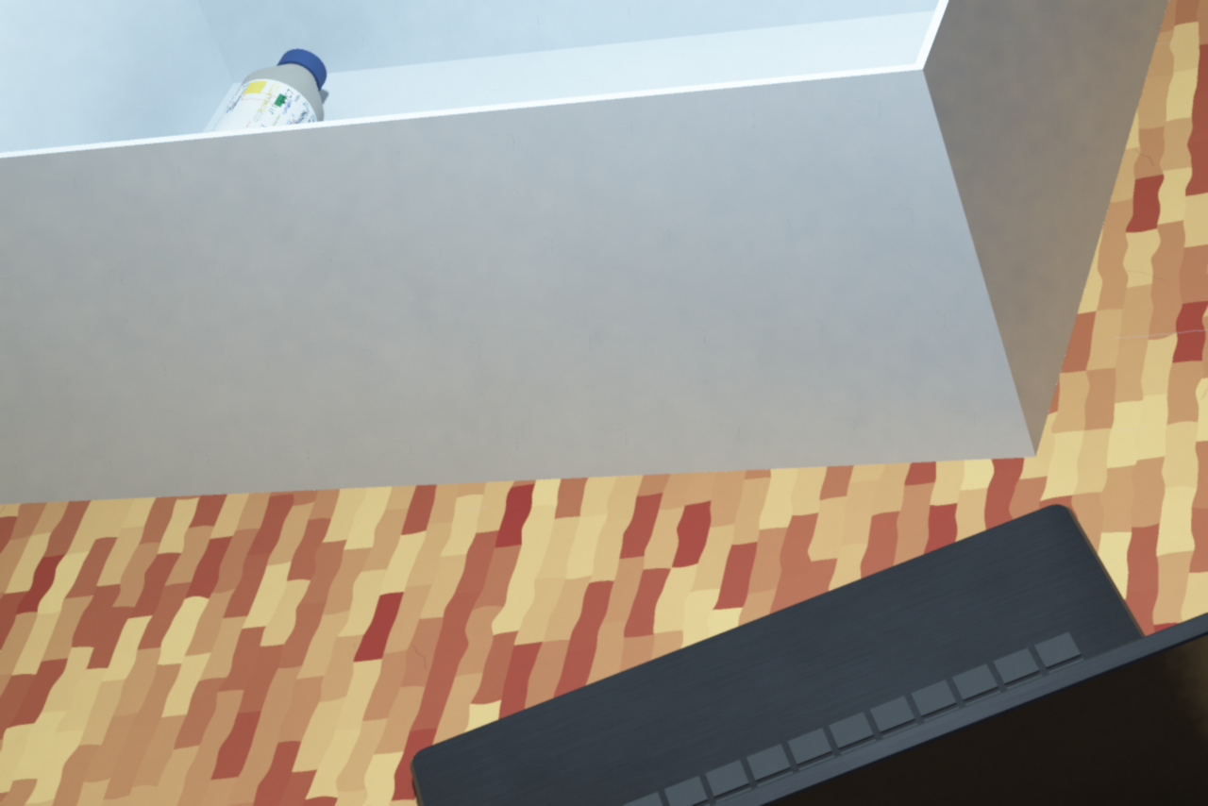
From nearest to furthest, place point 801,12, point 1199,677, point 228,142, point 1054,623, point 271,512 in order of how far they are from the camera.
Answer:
point 1199,677 < point 1054,623 < point 228,142 < point 271,512 < point 801,12

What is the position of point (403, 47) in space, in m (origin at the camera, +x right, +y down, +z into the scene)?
(-0.122, -0.216, 2.020)

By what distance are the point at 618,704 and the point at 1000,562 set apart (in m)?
0.182

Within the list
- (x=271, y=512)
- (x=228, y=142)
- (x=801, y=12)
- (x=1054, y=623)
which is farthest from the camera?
(x=801, y=12)

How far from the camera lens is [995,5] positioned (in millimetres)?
1532

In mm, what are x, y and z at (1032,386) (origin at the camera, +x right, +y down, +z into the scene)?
(201, -8, 1556)

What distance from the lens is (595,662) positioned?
1.534 m

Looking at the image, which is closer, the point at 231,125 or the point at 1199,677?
the point at 1199,677

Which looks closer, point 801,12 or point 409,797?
point 409,797

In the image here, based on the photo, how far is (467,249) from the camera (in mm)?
1572

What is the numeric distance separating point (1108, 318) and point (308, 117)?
55.0 cm

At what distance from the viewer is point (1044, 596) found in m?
1.458

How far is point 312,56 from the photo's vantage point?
1995 mm

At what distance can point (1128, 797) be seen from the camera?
1273mm

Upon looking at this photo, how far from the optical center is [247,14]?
203.9cm

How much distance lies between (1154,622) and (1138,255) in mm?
273

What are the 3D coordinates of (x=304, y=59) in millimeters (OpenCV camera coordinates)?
(-179, -205, 1990)

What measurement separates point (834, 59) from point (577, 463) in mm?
358

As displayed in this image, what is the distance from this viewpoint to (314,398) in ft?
5.469

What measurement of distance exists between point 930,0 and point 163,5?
46.6 centimetres

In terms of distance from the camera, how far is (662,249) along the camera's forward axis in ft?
5.046

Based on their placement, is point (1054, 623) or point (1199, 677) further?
point (1054, 623)

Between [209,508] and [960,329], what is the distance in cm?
43.1
